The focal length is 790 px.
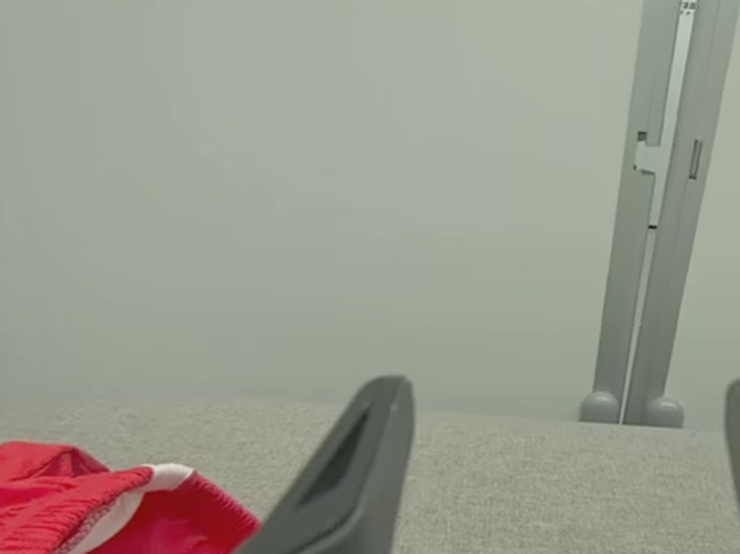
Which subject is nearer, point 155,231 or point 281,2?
point 281,2

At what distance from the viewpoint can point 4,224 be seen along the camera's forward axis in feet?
2.698

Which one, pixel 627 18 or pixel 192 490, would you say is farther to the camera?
pixel 627 18

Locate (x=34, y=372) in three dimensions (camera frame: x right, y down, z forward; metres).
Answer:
(-0.331, 0.099, 0.869)

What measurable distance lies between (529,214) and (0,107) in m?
0.476

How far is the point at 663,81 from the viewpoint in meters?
0.672

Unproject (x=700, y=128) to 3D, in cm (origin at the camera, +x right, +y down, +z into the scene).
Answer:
(29.4, -13.7, 67.7)

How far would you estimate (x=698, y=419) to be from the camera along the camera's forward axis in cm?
75.8

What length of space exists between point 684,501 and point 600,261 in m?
0.389

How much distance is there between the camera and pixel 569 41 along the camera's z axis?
67.8 cm

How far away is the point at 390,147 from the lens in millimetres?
734

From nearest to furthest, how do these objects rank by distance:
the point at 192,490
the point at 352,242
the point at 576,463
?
the point at 192,490 → the point at 576,463 → the point at 352,242

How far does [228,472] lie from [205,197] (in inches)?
16.44

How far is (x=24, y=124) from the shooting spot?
0.787 m

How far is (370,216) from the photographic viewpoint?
2.485 ft

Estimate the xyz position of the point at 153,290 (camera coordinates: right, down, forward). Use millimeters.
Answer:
(-202, 15, 818)

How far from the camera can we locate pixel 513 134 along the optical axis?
27.96 inches

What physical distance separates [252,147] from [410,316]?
8.24 inches

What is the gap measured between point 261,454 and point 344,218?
0.369 m

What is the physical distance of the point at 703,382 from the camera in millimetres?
745

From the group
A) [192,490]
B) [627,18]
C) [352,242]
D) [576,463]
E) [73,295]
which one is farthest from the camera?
[73,295]

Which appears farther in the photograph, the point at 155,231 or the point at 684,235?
the point at 155,231

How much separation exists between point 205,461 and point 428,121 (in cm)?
40.4
